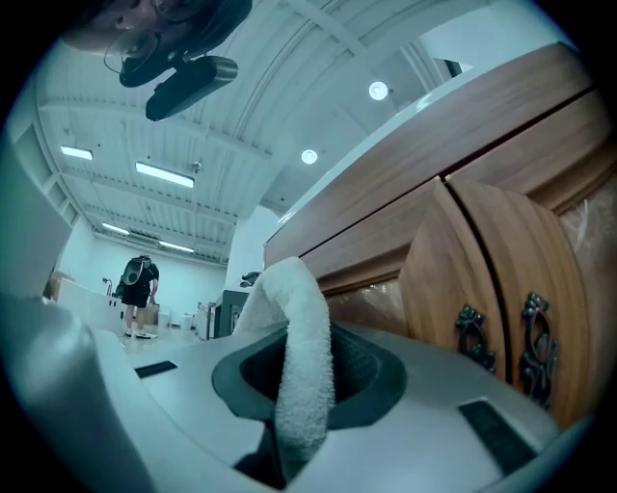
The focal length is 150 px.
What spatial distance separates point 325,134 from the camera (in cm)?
452.9

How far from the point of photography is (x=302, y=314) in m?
0.08

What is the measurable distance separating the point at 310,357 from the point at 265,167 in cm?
265.6

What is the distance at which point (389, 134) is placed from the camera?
10.9 centimetres

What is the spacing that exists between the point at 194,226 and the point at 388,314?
513.9 cm

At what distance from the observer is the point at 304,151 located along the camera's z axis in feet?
15.92

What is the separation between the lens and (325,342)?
0.08 metres

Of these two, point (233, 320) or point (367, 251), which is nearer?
point (367, 251)

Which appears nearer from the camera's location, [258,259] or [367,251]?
[367,251]

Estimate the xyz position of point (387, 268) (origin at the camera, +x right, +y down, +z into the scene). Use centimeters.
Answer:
(5.2, 1.5, 9.4)

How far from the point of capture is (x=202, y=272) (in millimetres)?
4869

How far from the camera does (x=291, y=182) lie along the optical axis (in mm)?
6417

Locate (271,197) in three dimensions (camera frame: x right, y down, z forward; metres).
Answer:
(-2.067, -2.528, 7.138)

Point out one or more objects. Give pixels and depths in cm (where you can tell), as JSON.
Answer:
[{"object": "curved door", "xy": [501, 270]}, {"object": "cloth", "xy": [304, 327], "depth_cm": 7.9}]

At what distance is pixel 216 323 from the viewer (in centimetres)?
118.0

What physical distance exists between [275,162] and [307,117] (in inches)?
33.21

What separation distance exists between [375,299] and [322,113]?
86.76 inches

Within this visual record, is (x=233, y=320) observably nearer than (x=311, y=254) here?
No
